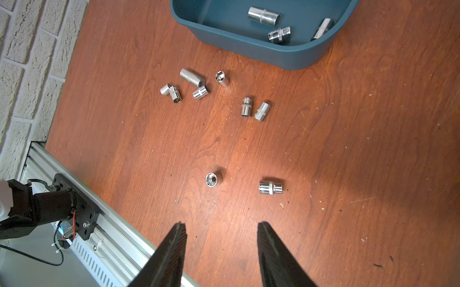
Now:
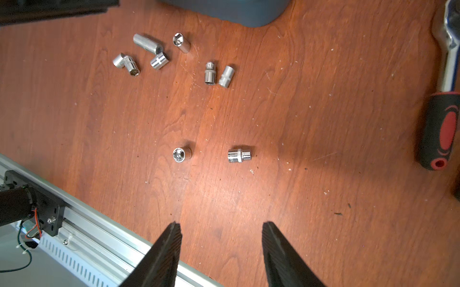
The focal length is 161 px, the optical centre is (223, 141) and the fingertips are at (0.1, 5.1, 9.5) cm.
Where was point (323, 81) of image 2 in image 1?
[361, 124]
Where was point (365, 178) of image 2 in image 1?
[409, 229]
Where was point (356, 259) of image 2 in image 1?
out of view
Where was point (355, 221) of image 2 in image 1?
[399, 278]
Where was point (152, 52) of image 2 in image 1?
[195, 85]
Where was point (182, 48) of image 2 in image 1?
[222, 83]
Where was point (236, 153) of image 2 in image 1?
[267, 185]
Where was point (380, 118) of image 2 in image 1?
[426, 167]
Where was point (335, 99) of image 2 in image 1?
[374, 143]
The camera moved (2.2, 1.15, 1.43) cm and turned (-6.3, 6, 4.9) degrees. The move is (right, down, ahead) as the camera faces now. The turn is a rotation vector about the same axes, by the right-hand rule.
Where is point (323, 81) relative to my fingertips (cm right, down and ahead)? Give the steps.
Match in image 1: (361, 124)
Lens distortion: small, but non-square pixels can throw off triangulation
Estimated depth: about 18.5 cm
Right of the camera: about 11.5 cm
Down from the camera: about -6.5 cm
Offset = (right, down, depth) - fingertips = (11.5, -6.5, 18.5) - (0.1, 5.1, 9.5) = (11.4, -11.6, 9.0) cm
Would closing now pinch that exact spot? no
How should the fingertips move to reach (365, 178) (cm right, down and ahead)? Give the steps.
Match in image 1: (409, 229)
Lens distortion: small
Without the rotation = (409, 229) rotated by (6.3, -6, -4.9) degrees = (372, 187)
Disparity in y = 187 - 178 = 9 px, too small to triangulate
Estimated depth: about 17.5 cm
Right of the camera: about 15.4 cm
Down from the camera: about 3.7 cm
Offset = (right, down, depth) - fingertips = (15.4, 3.7, 17.5) - (0.1, 5.1, 9.5) = (15.3, -1.4, 8.0) cm
Would closing now pinch that exact spot? no
